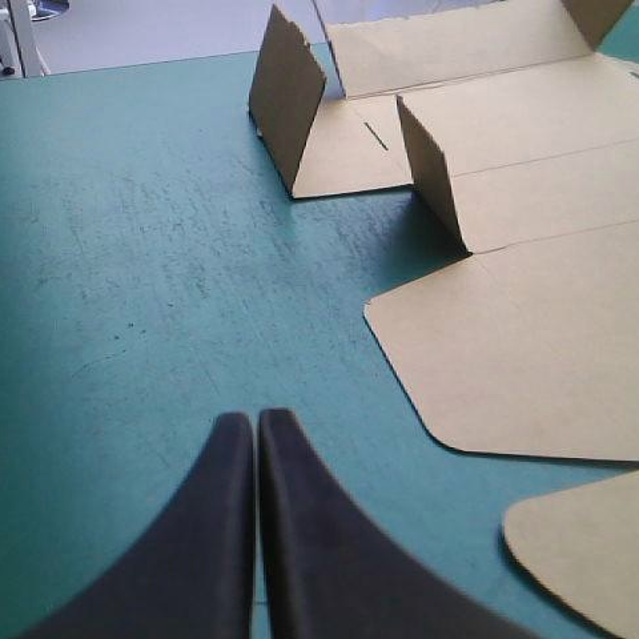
With respect to the gripper, is the box @ x=546, y=321 located on the left or on the right?
right

Moving forward 8 inches along where it's aimed, does the hand stay short of the box @ x=546, y=321? Yes or no?
yes

